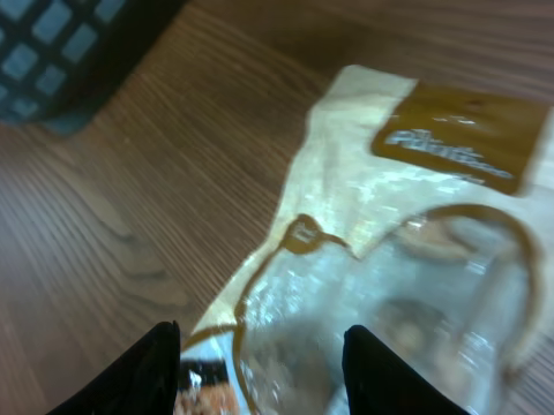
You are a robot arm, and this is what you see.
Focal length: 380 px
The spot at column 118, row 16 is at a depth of 26.5 centimetres.
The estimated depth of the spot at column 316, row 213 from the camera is 20.7 centimetres.
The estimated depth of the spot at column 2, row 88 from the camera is 24.1 centimetres.
